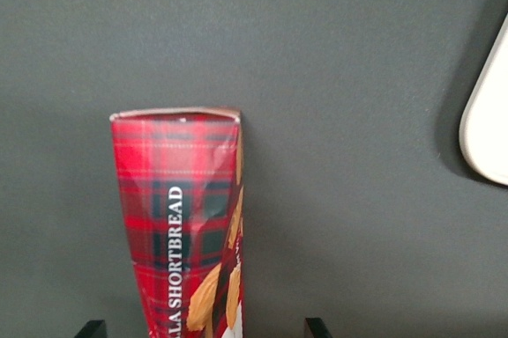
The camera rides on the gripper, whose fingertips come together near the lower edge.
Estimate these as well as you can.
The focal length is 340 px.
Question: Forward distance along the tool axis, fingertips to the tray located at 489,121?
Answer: 5.2 cm

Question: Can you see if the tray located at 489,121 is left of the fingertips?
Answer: Nope

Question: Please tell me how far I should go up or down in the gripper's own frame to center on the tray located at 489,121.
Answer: 9.9 cm up

